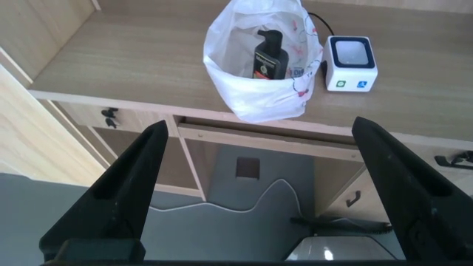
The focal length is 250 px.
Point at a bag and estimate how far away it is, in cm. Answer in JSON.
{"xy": [263, 100], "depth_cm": 42.3}
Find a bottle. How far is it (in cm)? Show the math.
Location: (271, 58)
Opposite edges: (254, 54), (288, 55)
Size in the image = √((288 − 254)² + (55 − 54)²) = 34 px
Real size ≈ 6.2 cm
Distance from the camera = focal length × real size ÷ size in the image = 250 × 6.2 ÷ 34 = 45.6 cm
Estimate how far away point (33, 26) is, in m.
0.54
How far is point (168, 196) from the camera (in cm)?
113.7
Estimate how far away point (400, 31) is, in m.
0.66
